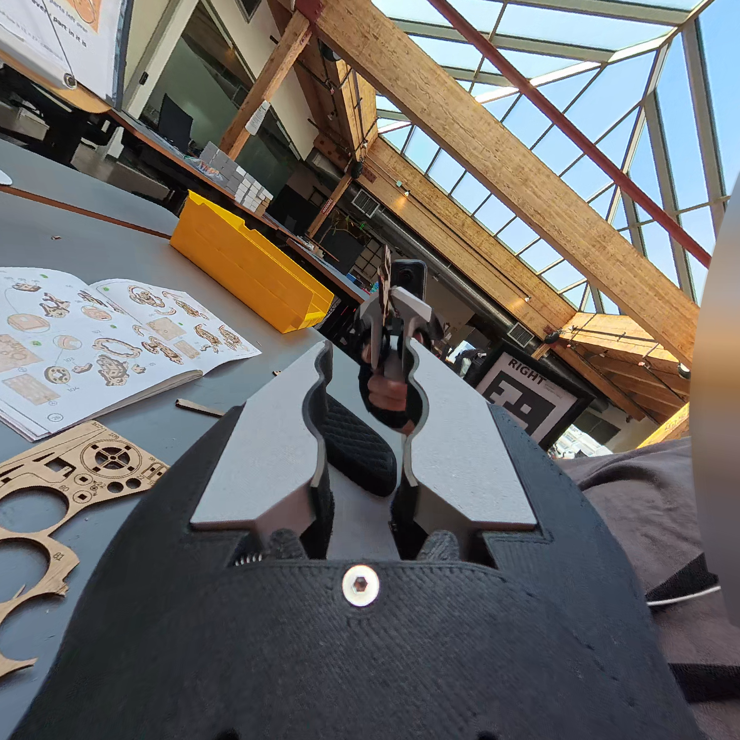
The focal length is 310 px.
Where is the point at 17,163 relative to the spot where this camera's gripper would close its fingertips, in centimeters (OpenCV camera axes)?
(-47.8, -26.7, 26.9)

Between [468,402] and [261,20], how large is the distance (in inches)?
286.49

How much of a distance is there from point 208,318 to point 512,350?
0.693 meters

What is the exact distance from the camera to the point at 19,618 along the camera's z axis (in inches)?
4.67

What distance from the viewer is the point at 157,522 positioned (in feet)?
0.208

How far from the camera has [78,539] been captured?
14.9 centimetres

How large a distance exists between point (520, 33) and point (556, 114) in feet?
7.780

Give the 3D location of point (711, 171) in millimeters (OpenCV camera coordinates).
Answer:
(4928, -2863, 4483)

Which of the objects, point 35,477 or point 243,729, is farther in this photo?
point 35,477

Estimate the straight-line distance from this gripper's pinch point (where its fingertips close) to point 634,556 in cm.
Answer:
27.0

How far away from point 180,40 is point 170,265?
19.169 feet

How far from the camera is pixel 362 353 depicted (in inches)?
11.14

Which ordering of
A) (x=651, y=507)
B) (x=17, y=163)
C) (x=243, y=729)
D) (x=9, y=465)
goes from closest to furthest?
(x=243, y=729)
(x=9, y=465)
(x=651, y=507)
(x=17, y=163)

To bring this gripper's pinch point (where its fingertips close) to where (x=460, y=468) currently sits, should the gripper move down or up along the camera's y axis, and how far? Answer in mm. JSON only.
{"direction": "down", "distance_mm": 38}

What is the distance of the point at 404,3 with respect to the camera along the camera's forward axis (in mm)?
4647

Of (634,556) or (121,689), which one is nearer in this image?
(121,689)

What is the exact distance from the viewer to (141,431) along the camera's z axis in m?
0.220

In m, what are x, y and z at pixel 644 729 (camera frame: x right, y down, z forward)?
(0.033, 0.044, 0.038)

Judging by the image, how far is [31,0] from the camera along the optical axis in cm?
29.0

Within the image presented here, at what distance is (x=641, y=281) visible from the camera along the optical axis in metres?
4.120

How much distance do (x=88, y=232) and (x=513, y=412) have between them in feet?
2.863

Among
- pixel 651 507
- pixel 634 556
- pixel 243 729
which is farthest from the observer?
pixel 651 507

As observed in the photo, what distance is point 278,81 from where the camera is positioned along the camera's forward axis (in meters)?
3.940

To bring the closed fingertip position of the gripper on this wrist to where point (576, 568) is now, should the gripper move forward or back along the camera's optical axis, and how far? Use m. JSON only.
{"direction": "back", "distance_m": 0.097}

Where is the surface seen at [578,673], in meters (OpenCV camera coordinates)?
(0.028, 0.040, 0.041)

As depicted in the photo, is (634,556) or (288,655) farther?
(634,556)

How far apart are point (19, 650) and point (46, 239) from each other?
0.382 meters
